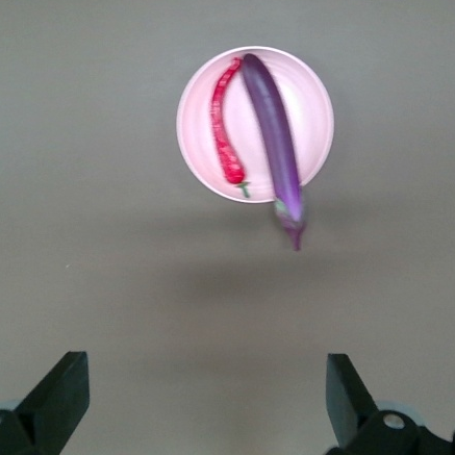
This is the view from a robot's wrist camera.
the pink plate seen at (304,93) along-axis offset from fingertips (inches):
14.6
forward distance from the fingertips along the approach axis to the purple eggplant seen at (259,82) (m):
0.338
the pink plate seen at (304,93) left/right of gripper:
right
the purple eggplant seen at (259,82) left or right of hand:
right
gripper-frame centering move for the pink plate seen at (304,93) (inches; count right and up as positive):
3.9, 7.1
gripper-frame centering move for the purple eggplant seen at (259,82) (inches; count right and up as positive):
1.6, 7.3
